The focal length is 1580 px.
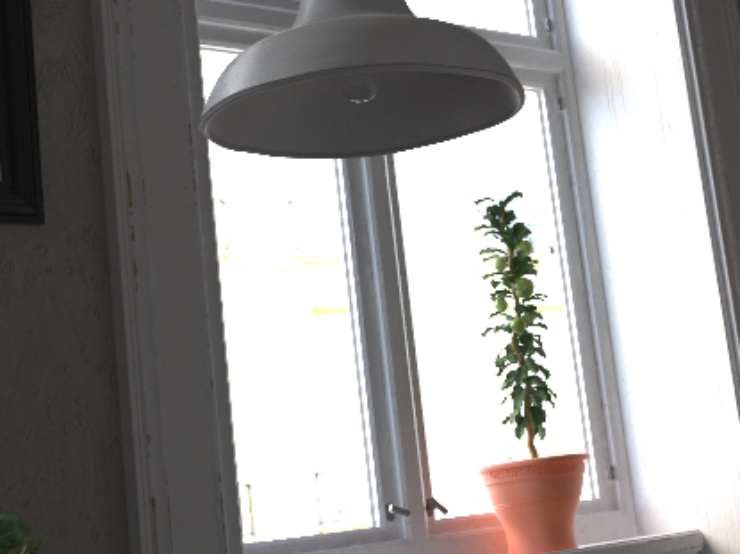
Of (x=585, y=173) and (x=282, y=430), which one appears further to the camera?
(x=282, y=430)

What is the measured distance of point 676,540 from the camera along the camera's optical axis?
3.61 meters

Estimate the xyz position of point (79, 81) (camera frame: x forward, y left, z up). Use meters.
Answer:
(2.72, 0.49, 0.33)

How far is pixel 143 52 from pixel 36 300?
48 centimetres

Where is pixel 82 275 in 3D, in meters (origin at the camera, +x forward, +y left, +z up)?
(2.65, 0.46, 0.01)

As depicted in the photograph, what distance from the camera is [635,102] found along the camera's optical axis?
384 cm

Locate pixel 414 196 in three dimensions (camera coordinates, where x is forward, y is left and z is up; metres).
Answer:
(8.41, -0.24, 0.43)

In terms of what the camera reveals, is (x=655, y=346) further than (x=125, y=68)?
Yes

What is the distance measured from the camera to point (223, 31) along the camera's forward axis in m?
3.41

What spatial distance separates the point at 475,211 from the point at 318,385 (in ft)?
4.85

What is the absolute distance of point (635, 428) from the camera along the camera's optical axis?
3830 mm

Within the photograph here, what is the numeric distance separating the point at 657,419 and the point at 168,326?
4.95 ft

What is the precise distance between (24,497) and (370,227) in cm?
122

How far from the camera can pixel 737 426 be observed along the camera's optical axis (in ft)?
11.7

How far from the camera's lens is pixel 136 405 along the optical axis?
8.62ft

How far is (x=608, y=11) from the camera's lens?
3914 mm

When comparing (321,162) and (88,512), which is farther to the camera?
(321,162)

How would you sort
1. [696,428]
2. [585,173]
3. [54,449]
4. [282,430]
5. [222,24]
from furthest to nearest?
[282,430] > [585,173] > [696,428] > [222,24] > [54,449]

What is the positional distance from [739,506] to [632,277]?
2.04 feet

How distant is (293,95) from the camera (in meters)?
1.97

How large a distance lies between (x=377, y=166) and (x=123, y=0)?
3.06ft

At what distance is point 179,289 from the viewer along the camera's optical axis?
2.72 m

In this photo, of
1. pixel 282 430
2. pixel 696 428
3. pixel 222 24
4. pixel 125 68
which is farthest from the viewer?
pixel 282 430
